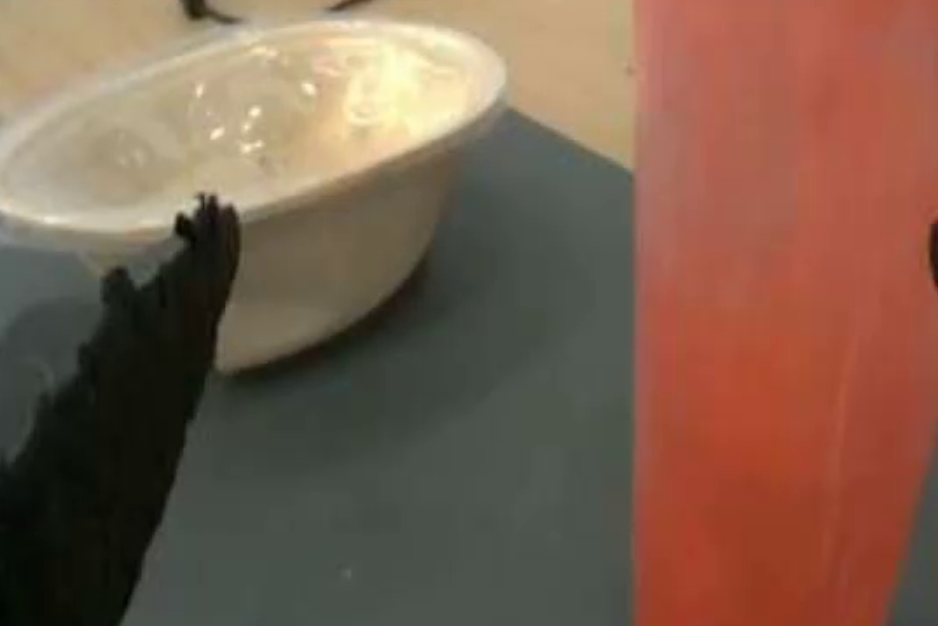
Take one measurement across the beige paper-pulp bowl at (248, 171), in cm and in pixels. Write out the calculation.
Actual size ≈ 13.6 cm
Endpoints: (204, 44), (310, 344)
Size in pixels = √((310 − 204)² + (344 − 44)²) = 318 px
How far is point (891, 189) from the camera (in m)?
0.136
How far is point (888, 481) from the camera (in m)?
0.167
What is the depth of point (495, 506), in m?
0.308
